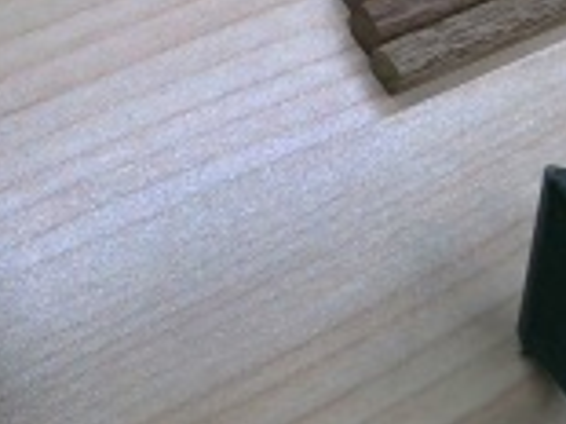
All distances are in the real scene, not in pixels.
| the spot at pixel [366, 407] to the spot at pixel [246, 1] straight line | 6.5 centimeters. |
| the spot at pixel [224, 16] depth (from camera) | 12.4 centimeters. |
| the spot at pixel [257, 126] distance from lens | 11.6 centimeters. |
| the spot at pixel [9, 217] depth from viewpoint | 10.4 centimeters. |
